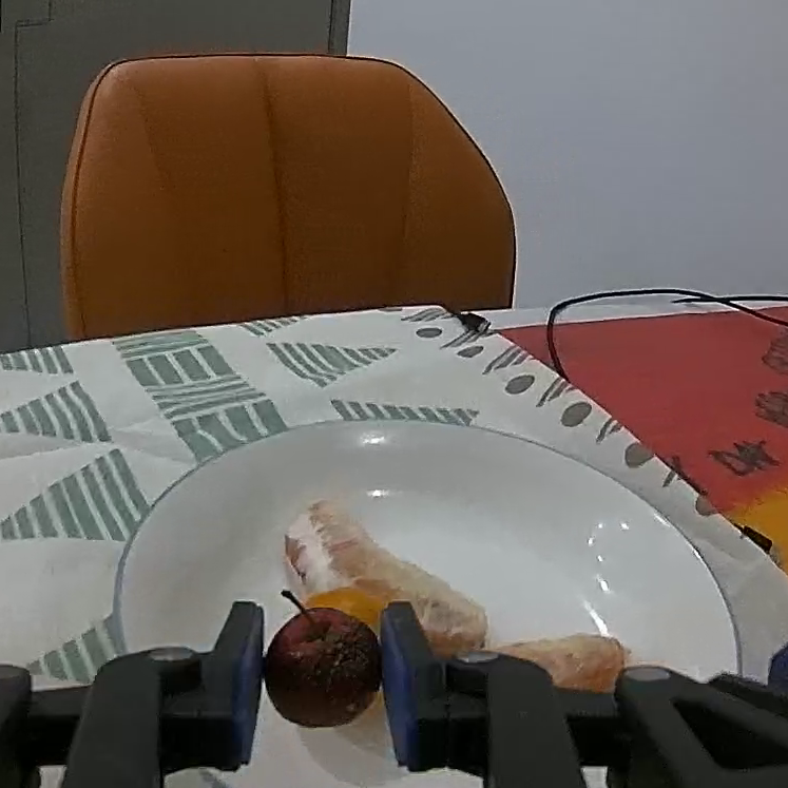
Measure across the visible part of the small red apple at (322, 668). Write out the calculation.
True size ≈ 2.2 cm
Opposite edges: (306, 726), (339, 611)
Size in pixels = √((339 − 306)² + (726 − 611)²) = 120 px
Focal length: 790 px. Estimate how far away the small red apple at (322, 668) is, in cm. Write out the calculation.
Distance from the camera = focal length × true size ÷ size in pixels = 790 × 2.2 ÷ 120 = 14.5 cm
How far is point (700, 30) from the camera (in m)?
0.807
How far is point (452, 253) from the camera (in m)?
0.784
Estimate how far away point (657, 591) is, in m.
0.265
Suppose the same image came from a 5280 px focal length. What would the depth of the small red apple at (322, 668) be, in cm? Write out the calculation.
Distance from the camera = focal length × true size ÷ size in pixels = 5280 × 2.2 ÷ 120 = 96.8 cm
